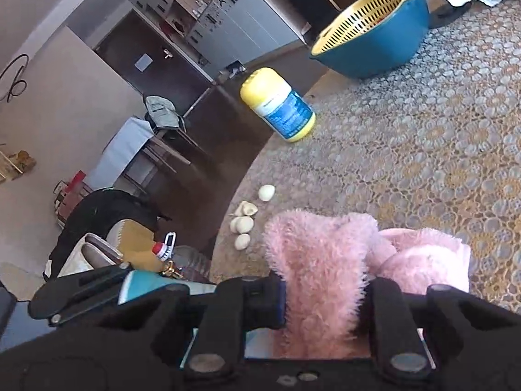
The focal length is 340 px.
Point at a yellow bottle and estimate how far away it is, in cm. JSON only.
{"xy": [266, 93], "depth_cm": 44.2}
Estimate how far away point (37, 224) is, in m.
2.55
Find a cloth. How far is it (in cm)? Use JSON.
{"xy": [136, 132], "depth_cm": 276.1}
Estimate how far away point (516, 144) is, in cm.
22.4
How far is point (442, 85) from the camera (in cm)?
33.5
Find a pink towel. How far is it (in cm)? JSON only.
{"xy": [325, 259], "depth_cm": 10.6}
